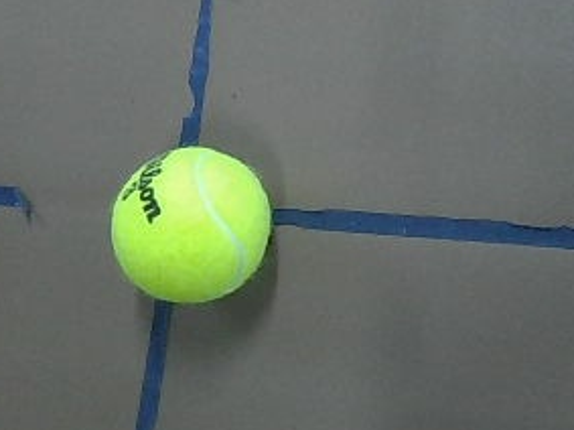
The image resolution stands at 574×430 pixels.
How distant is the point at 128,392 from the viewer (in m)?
0.469

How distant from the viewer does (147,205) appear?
0.404m

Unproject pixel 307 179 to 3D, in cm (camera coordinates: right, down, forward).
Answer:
(1.0, -1.7, 45.0)

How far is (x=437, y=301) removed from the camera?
1.381 ft

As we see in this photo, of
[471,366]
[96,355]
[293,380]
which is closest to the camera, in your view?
[471,366]

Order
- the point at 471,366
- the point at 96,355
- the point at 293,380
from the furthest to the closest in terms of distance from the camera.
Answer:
1. the point at 96,355
2. the point at 293,380
3. the point at 471,366

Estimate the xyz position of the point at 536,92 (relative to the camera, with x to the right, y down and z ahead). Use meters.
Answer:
(0.113, -0.056, 0.415)

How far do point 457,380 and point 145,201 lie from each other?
15.5 centimetres

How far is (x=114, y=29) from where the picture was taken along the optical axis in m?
0.498

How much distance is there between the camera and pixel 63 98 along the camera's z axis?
50.3cm

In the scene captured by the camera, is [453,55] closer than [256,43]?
Yes

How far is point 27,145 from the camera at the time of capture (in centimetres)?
50.7

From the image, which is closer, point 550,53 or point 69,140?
point 550,53

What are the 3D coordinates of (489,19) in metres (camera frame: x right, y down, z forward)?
(0.094, -0.092, 0.427)

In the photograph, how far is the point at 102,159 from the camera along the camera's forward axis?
490 millimetres

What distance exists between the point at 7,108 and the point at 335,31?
18.1cm

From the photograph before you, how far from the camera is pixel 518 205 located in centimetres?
41.2

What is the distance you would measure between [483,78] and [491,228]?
7.0 centimetres

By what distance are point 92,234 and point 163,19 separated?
114mm

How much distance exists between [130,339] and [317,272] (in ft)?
0.322

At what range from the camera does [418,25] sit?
43.9 cm

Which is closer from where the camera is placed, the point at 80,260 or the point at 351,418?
the point at 351,418

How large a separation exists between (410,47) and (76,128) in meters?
0.178
